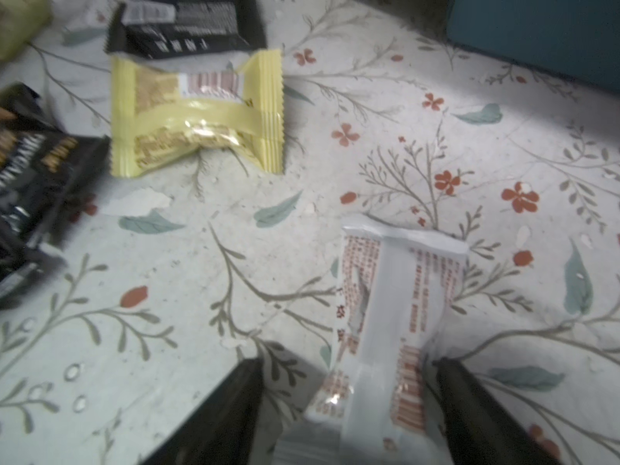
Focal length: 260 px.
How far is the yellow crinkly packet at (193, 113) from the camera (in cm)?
12.2
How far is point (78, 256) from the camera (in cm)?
11.7
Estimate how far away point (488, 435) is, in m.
0.068
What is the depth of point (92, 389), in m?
0.098
